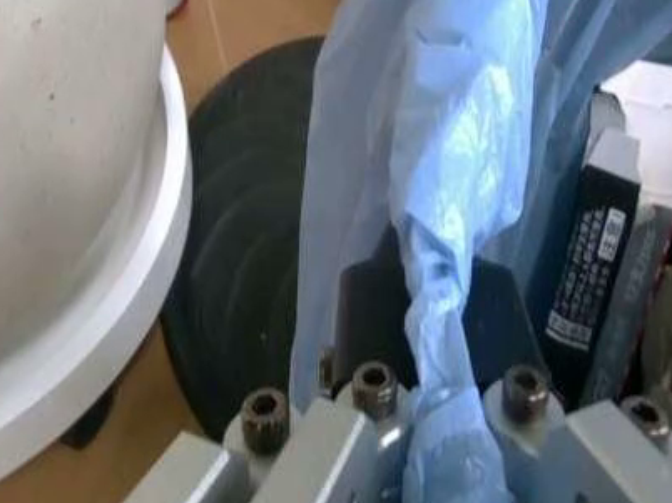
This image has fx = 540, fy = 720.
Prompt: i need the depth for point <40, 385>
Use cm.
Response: 32.7 centimetres

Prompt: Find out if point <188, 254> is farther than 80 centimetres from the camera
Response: no

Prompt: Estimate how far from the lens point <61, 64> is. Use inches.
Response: 9.3 inches

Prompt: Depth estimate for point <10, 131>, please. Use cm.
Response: 22.6 centimetres

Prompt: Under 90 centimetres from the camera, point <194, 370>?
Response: yes

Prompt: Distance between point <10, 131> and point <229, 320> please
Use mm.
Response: 226 millimetres

